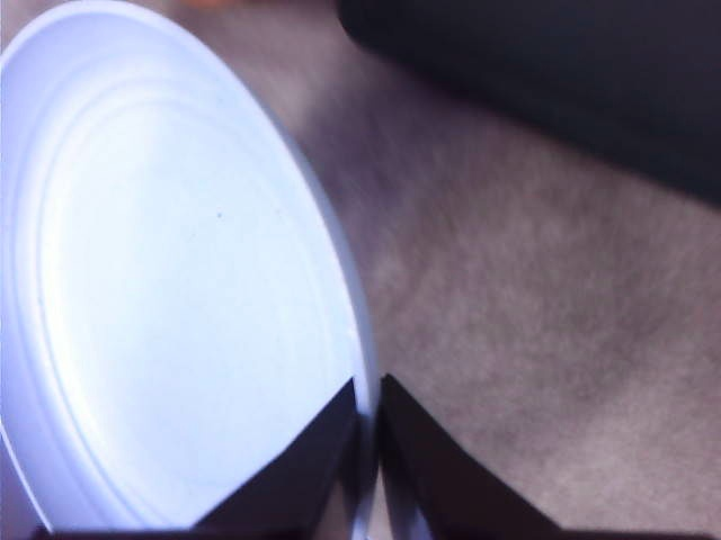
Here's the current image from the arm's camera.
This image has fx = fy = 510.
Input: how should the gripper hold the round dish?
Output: gently, by the rim
Input: Which has more distance from the camera: the spot at pixel (167, 55) or the spot at pixel (507, 84)?
Output: spot at pixel (507, 84)
Input: For this image, determine the depth of the light-blue plate at (170, 305). In millimeters, please. A rough figure will do.
Output: 179
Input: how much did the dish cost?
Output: there's no way to tell its price from this photo.
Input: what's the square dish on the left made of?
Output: the dish on the left is actually round, not square, and i can't be sure what it's made of.
Input: how far between the light-blue plate at (170, 305) and the spot at pixel (76, 426)
In millimeters, please. A rough figure will do.
Output: 86
